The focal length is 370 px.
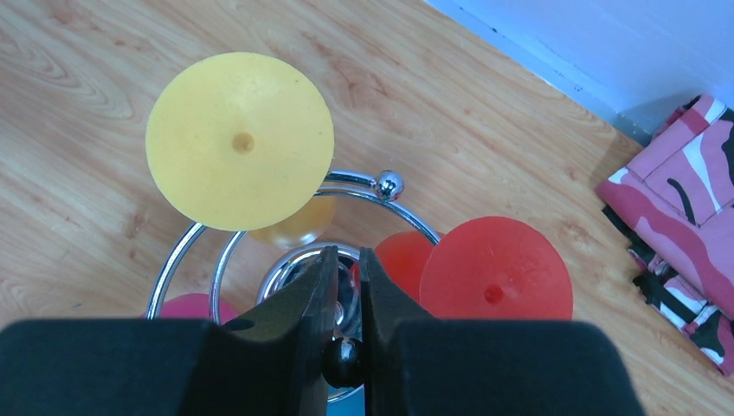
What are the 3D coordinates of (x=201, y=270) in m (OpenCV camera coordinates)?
(-0.170, 0.068, 0.388)

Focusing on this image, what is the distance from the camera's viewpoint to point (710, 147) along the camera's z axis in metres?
0.395

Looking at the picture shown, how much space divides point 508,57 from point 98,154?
0.493 metres

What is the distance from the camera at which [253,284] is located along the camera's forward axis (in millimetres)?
392

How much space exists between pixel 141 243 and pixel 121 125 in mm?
133

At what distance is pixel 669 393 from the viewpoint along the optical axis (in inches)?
16.58

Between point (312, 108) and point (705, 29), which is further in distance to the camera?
point (705, 29)

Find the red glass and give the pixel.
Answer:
[495, 268]

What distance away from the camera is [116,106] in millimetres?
407

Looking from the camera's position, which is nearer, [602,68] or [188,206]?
[188,206]

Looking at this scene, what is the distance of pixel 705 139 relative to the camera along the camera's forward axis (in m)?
0.393

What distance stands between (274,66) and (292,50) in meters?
0.314

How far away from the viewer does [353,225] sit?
0.414m

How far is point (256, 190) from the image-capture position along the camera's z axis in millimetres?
150

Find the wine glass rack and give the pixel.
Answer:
(390,185)

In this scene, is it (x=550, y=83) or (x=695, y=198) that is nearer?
(x=695, y=198)

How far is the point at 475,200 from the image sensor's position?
1.426 ft

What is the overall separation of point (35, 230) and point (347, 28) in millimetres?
405

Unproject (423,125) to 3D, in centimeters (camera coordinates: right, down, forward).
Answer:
(7.2, -9.6, 44.3)
